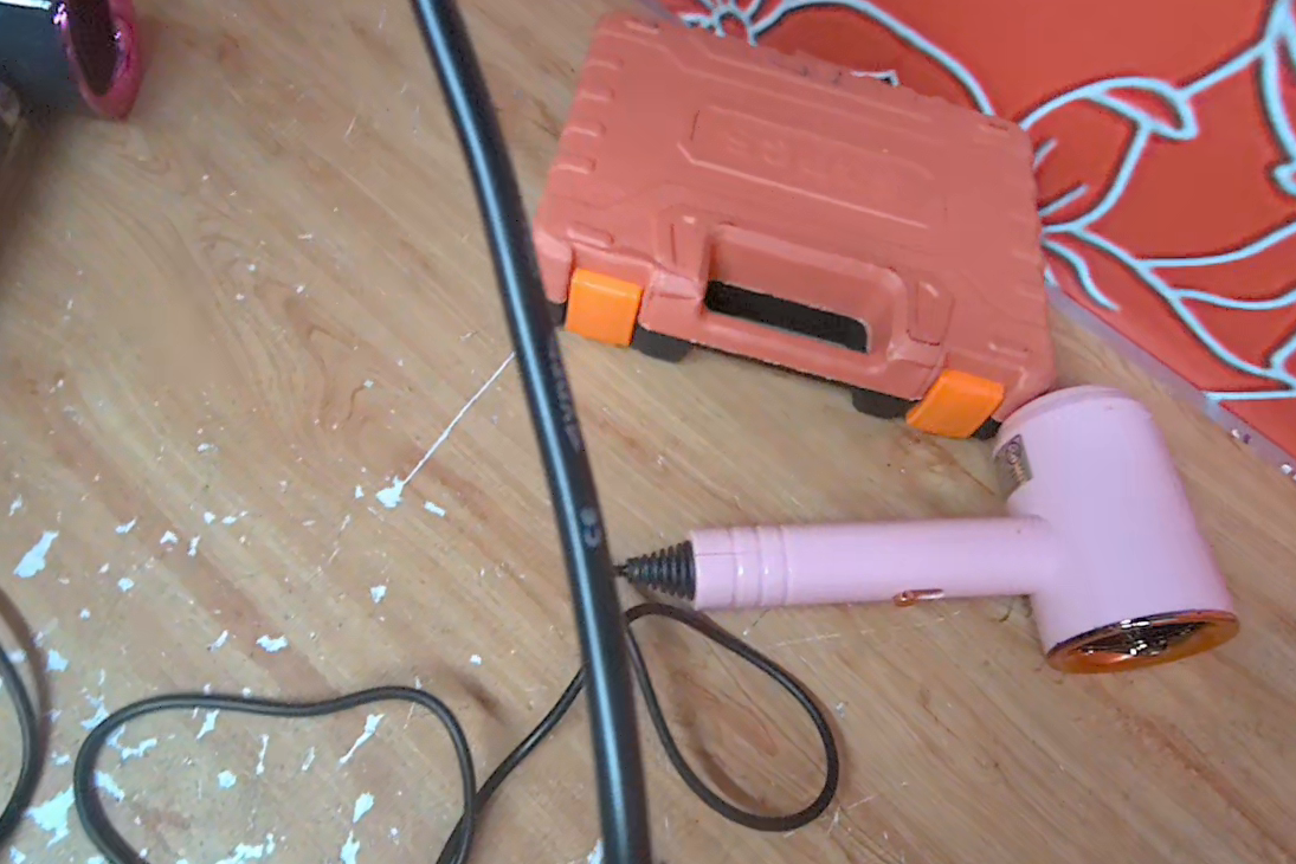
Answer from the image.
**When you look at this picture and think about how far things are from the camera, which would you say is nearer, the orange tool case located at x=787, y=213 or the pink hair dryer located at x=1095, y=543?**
pink hair dryer

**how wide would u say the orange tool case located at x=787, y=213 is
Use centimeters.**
25.9

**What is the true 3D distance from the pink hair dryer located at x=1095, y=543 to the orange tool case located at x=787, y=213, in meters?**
0.206

